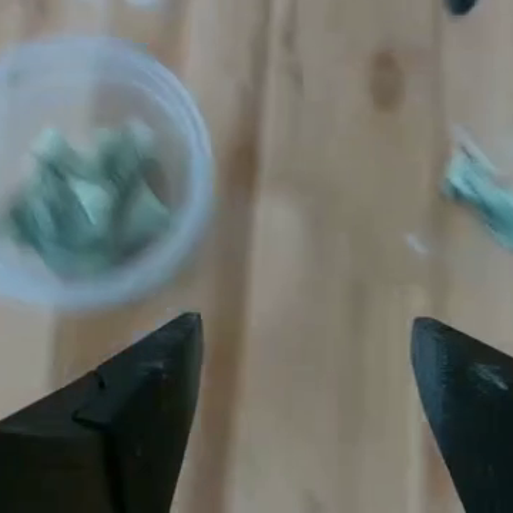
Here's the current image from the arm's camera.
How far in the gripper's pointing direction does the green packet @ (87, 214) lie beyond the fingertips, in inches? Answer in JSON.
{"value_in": 4.0}
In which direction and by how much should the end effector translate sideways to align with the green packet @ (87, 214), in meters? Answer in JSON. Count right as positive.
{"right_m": -0.093}
